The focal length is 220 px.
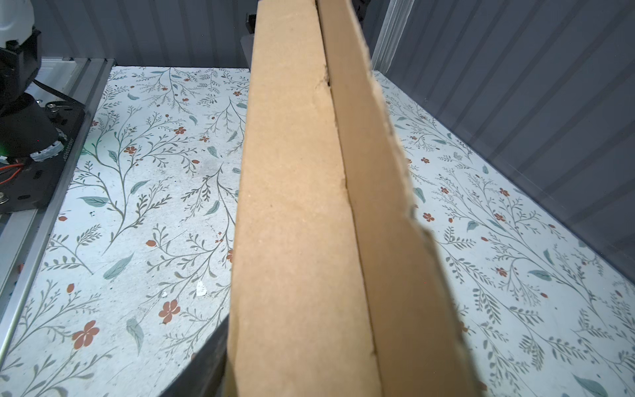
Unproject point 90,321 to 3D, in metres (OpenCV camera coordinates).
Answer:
(-0.190, 0.107, 0.197)

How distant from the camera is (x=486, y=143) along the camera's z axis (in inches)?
19.98

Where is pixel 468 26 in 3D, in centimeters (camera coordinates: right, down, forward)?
(36.9, -35.3, 50.4)

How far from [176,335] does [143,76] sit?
50.0 cm

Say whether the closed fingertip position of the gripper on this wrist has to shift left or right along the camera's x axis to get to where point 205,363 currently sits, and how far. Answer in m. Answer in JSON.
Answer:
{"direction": "left", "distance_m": 0.028}

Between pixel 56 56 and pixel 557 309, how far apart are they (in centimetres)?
95.3

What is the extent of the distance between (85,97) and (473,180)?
28.55 inches

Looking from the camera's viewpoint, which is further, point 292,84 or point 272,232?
point 292,84

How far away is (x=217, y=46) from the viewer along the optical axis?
55.8 centimetres

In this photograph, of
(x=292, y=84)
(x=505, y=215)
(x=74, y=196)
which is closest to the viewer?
(x=292, y=84)

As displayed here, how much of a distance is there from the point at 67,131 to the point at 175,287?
298mm

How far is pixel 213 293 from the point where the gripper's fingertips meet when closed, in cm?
16.9

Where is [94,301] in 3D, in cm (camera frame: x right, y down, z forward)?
(-19.6, 9.5, 20.7)

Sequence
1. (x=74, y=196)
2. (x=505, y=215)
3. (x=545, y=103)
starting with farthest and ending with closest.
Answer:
(x=545, y=103) → (x=505, y=215) → (x=74, y=196)

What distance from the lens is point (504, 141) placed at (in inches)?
18.71

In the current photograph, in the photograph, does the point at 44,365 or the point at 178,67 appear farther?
the point at 178,67

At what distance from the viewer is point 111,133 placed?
35.0 cm

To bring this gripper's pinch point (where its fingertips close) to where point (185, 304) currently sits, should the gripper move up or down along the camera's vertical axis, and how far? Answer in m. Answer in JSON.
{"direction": "down", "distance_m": 0.051}

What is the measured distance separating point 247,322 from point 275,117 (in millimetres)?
81

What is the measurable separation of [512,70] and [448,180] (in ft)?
0.843

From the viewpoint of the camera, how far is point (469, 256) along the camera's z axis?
307mm

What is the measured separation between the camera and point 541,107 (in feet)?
1.354

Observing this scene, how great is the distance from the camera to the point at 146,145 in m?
0.345

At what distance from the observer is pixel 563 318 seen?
0.885 ft

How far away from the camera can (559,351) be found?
0.244 meters

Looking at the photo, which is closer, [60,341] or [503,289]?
[60,341]

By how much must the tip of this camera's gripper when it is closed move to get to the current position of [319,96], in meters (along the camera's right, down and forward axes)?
(0.008, -0.096, 0.019)
